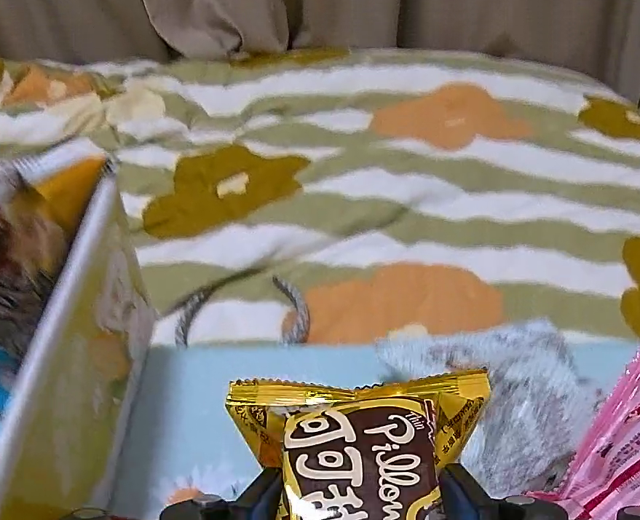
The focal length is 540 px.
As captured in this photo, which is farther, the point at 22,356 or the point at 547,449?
the point at 22,356

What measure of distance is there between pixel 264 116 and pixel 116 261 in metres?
0.727

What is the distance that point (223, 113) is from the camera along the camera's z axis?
97.9cm

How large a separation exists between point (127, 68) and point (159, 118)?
369 millimetres

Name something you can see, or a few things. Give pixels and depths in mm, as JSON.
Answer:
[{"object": "yellow-green bear box", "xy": [61, 360], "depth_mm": 193}, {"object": "striped flower quilt", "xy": [411, 200], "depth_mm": 736}, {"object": "grey printed bag", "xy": [527, 404], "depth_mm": 221}, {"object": "blue daisy mat", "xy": [199, 397], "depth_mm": 306}]

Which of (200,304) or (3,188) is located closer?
(3,188)

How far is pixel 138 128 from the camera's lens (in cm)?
92.3

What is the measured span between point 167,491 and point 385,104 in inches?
32.15

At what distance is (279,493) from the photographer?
11.7cm

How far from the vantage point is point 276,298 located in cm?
62.0

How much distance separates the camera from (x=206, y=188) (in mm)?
810

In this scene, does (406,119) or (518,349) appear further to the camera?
(406,119)

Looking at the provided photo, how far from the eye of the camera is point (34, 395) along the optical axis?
0.559 ft

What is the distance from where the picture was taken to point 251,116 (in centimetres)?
95.7

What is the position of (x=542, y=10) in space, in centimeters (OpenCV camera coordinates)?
(51.8, -63.3, 114.8)

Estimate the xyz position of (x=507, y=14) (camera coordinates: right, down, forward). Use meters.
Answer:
(0.431, -0.614, 1.166)

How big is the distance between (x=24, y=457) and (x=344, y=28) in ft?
4.043

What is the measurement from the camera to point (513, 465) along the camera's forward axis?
20.8 centimetres
